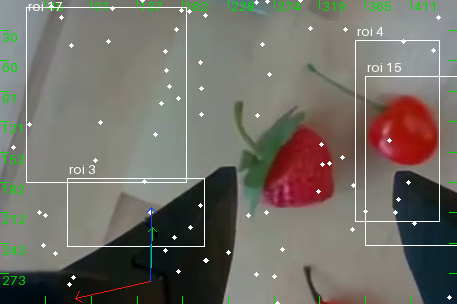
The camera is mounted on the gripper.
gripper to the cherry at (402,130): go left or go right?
right
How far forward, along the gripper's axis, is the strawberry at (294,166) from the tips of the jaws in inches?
1.3 inches
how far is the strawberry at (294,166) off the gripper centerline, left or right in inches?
left by 0.2 inches
